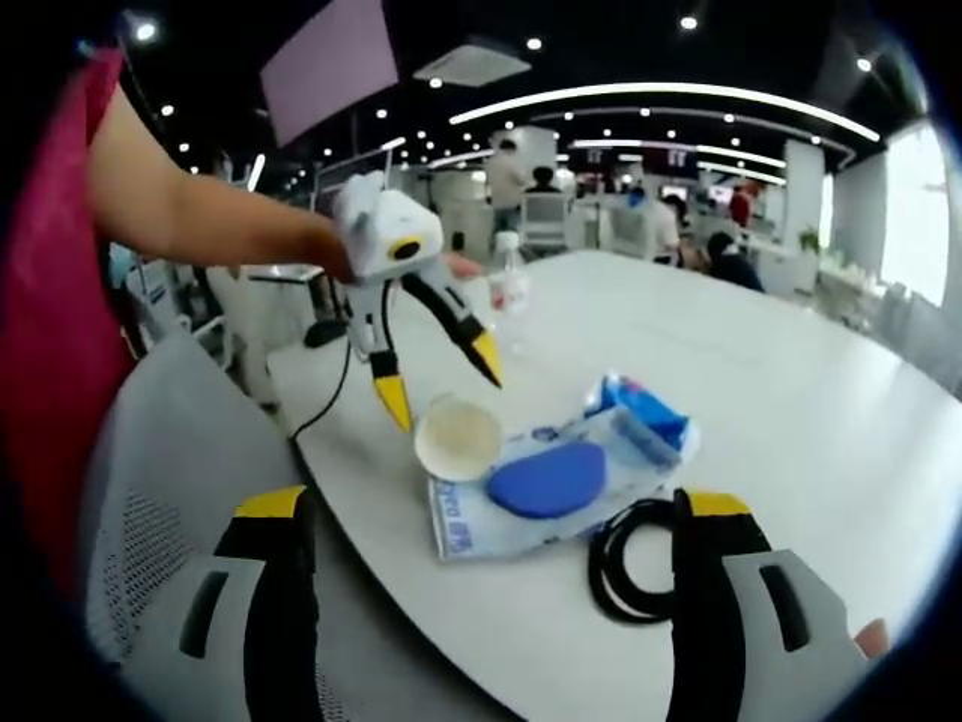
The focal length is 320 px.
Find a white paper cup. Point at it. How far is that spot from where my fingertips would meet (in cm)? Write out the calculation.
Where the fingertips would meet: at (513, 485), depth: about 12.8 cm
White paper cup: at (459, 439), depth: about 25.7 cm
Forward = object depth - fingertip depth = 25.7 - 12.8 = 12.9 cm
Right of the fingertips: about -3.5 cm
Down from the fingertips: about 1.5 cm
Straight-line distance = sqrt(forward^2 + right^2 + down^2) = sqrt(12.9^2 + (-3.5)^2 + 1.5^2) = 13.5 cm
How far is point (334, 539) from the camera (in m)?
0.218
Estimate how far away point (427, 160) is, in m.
4.813
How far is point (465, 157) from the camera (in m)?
4.779
